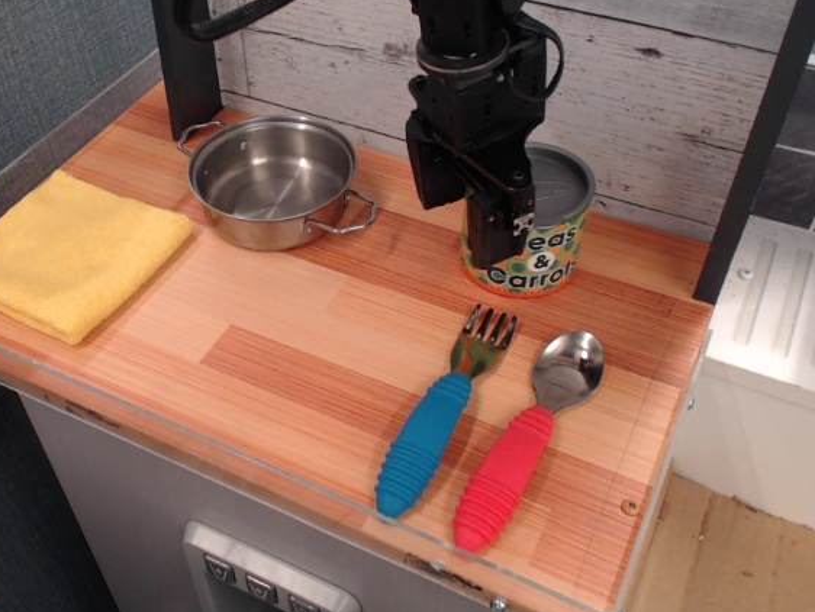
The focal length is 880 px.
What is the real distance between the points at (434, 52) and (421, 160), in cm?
8.2
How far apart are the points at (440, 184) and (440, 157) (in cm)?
1.5
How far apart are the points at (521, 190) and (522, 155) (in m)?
0.021
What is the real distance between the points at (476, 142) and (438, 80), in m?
0.034
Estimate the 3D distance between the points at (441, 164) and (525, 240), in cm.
6.5
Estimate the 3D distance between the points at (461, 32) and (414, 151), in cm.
9.5
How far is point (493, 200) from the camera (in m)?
0.398
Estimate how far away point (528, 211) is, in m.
0.396
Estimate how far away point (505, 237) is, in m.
0.430
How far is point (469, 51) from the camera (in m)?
0.370
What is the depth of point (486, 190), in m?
0.404
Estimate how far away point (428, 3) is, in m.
0.363
